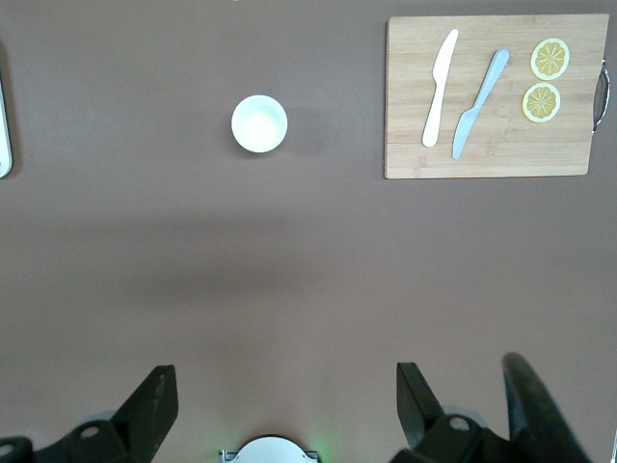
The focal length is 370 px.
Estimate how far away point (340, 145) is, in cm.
59.4
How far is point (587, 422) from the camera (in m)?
0.70
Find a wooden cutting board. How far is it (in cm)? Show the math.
Pixel: (506, 145)
Edges: (387, 97), (594, 95)
Apparent size = sqrt((594 - 387)^2 + (97 - 95)^2) = 207 px
Real size ≈ 32.3 cm
Depth = focal length * real size / apparent size = 370 * 32.3 / 207 = 57.7 cm
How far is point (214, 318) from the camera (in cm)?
64.8
